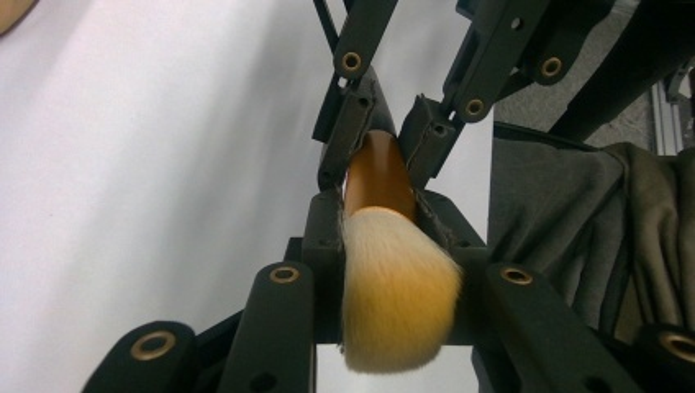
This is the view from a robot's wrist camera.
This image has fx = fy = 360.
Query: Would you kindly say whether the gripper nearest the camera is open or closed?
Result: Closed on an object
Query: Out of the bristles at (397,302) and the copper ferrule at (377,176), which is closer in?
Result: The bristles, I think.
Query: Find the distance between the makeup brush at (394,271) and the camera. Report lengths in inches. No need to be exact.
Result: 3 inches or so.
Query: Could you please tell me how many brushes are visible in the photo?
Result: One brush
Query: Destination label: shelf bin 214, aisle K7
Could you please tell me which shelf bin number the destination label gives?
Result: The label gives shelf bin 214.
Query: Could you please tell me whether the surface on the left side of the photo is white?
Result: Yes, it is
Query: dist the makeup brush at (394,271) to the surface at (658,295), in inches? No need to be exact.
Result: That's roughly 12 inches.
